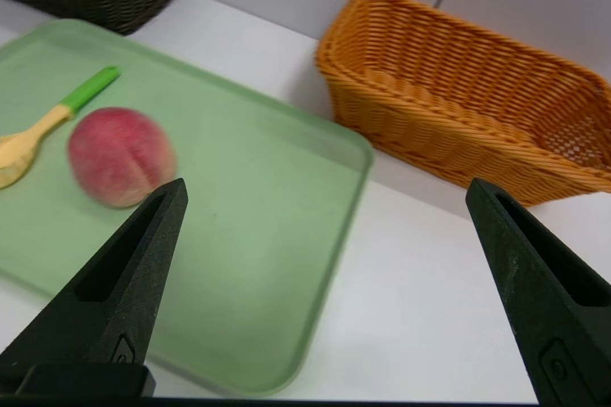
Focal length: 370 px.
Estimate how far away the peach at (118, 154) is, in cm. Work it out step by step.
Physical size ≈ 6.8 cm
Edges: (78, 182), (158, 127)
Apparent size = √((158 − 78)² + (182 − 127)²) = 97 px
Depth = focal length × physical size ÷ apparent size = 370 × 6.8 ÷ 97 = 25.9 cm
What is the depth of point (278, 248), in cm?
29.7
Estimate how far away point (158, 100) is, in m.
0.369
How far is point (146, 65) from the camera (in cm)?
39.7
